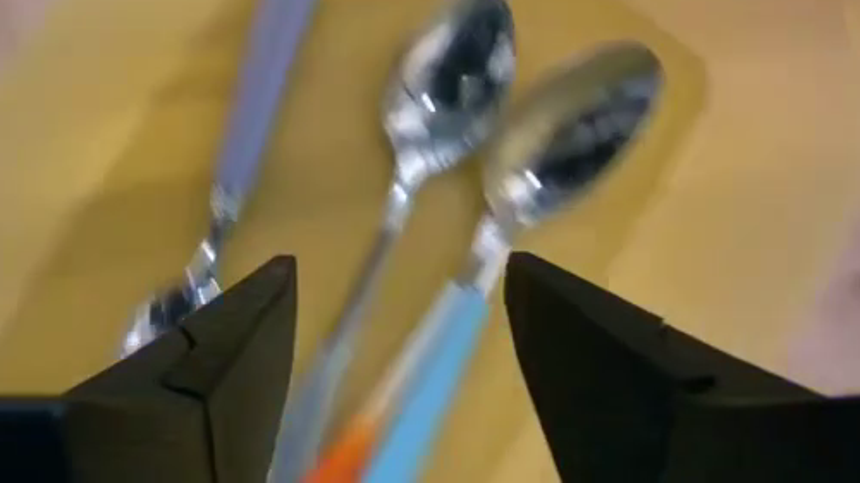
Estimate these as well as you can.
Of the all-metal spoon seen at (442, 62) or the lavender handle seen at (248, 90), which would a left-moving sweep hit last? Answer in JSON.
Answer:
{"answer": "the lavender handle"}
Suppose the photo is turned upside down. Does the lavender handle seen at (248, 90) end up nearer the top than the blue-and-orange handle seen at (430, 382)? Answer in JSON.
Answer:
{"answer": "no"}
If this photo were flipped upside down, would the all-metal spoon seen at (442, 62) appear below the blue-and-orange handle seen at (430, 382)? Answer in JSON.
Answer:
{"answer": "yes"}
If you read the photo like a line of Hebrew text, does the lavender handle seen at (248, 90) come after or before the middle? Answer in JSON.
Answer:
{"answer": "after"}
